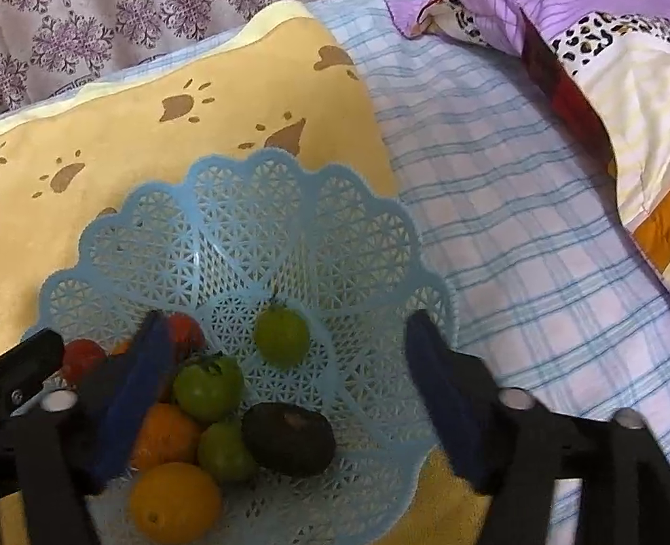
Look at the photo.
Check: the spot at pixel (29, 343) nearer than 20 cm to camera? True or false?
true
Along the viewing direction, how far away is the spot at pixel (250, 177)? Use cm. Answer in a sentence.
The spot at pixel (250, 177) appears at a camera distance of 21.8 cm.
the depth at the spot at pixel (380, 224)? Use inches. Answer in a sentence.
Looking through the camera, the spot at pixel (380, 224) is about 7.4 in away.
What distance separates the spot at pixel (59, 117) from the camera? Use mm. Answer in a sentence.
Along the camera's viewing axis, the spot at pixel (59, 117) is 389 mm out.
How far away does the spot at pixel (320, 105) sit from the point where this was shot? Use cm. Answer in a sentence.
The z-distance from the camera to the spot at pixel (320, 105) is 31.8 cm.
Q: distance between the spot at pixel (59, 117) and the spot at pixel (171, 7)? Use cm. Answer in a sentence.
Between the spot at pixel (59, 117) and the spot at pixel (171, 7), the distance is 36.4 cm.
